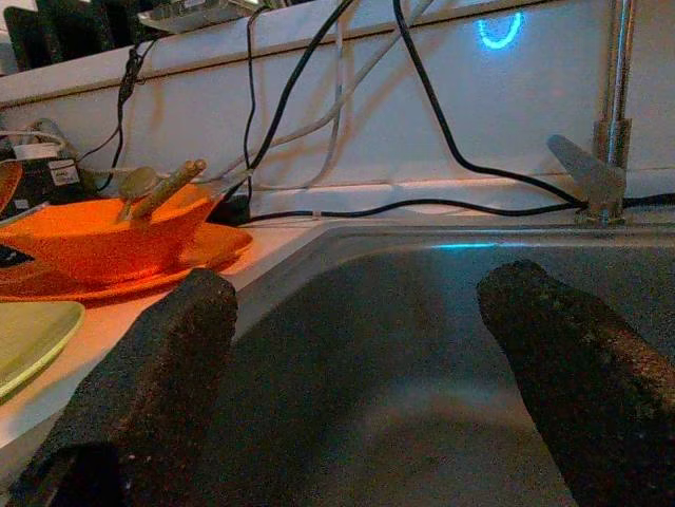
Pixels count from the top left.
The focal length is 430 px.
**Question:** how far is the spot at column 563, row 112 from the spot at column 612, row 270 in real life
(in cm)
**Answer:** 15.2

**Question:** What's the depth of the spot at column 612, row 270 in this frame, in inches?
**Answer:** 12.8

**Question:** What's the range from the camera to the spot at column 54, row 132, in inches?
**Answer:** 25.5

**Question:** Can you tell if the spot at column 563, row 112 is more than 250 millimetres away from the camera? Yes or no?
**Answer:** yes

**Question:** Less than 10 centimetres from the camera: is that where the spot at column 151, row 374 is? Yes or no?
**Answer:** yes

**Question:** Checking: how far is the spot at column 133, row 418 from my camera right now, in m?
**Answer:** 0.058

